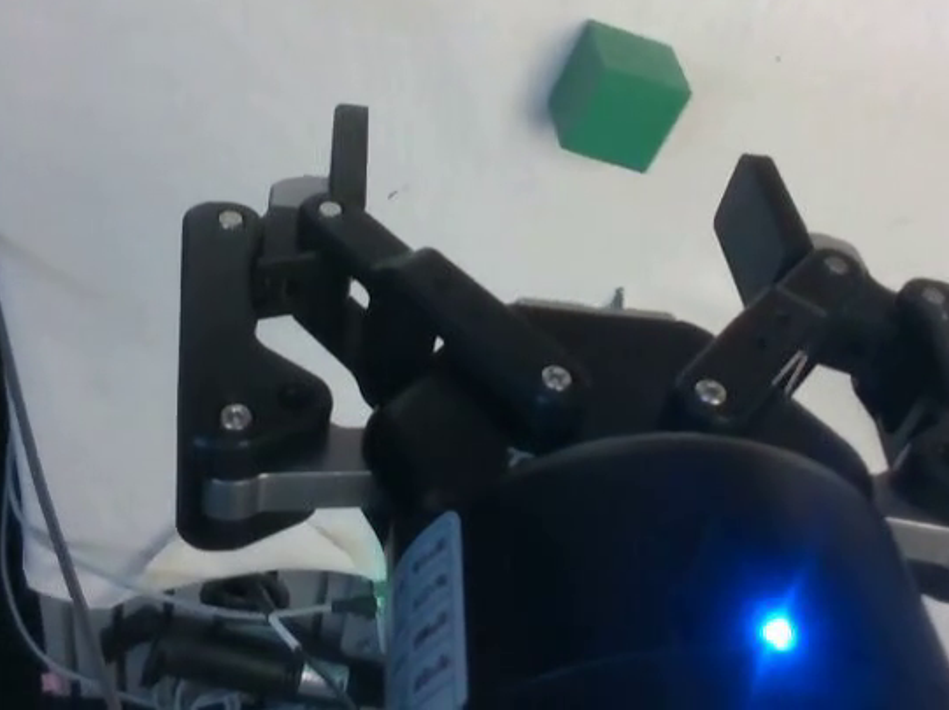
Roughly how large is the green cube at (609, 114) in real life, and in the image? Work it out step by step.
Actual size ≈ 6.9 cm
Opposite edges: (589, 157), (646, 37)
Apparent size = √((646 − 589)² + (157 − 37)²) = 133 px
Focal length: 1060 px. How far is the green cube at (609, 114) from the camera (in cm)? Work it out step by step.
Distance from the camera = focal length × actual size / apparent size = 1060 × 6.9 / 133 = 55.0 cm
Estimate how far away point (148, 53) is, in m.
0.554
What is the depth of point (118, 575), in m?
0.830
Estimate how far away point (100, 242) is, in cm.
63.2
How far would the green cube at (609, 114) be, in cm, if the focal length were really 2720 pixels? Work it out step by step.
Distance from the camera = focal length × actual size / apparent size = 2720 × 6.9 / 133 = 141.1 cm
